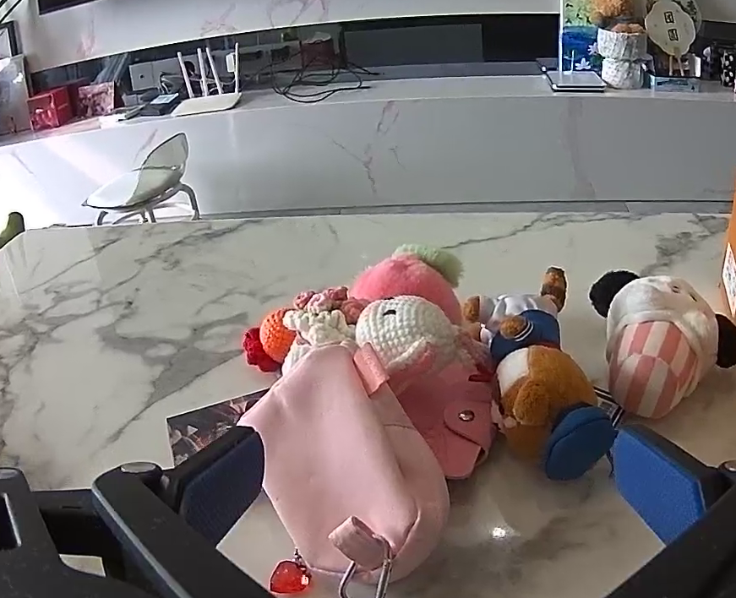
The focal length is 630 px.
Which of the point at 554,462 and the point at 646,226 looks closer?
the point at 554,462

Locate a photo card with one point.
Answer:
[211, 422]

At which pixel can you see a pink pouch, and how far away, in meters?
(346, 464), 0.300 meters

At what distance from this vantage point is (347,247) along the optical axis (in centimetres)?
63.0

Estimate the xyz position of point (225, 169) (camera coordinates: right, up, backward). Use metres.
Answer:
(-0.406, 0.360, -1.724)

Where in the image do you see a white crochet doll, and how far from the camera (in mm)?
[406, 334], 351 mm

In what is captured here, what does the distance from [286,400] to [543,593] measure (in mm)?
164

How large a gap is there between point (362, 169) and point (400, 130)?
15.3 cm

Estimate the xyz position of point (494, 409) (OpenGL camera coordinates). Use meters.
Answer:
(0.072, -0.064, -0.354)

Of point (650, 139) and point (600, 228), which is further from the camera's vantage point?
point (650, 139)

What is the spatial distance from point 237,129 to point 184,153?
16.7 cm

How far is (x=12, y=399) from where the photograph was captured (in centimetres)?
46.5

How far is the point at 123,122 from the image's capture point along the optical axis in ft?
5.648

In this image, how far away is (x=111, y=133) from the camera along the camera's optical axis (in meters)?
1.705

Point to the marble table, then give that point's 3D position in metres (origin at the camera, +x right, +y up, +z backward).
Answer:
[101, 312], at (-0.259, -0.014, -0.574)

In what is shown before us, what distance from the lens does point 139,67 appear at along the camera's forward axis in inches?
72.93

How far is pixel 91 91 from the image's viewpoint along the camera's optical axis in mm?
1906

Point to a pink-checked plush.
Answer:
[659,346]

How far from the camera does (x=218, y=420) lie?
389 mm

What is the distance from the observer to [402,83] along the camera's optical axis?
172.4 cm

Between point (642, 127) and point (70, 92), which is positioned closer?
point (642, 127)

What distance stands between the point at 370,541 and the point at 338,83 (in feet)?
5.533
